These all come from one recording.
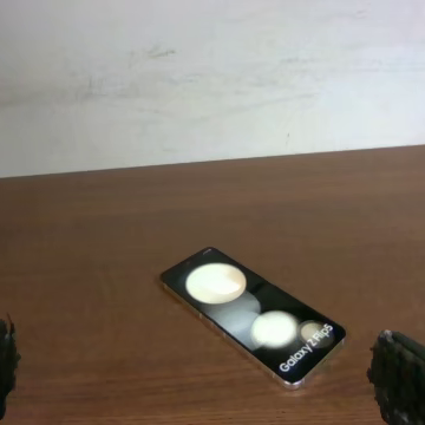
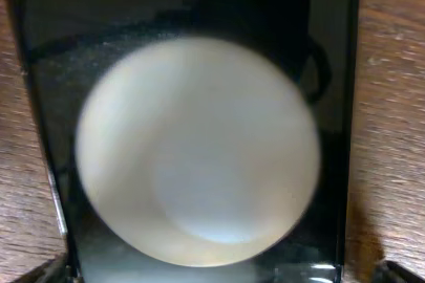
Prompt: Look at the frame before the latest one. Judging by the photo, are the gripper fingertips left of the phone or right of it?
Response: left

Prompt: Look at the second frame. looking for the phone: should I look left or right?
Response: left

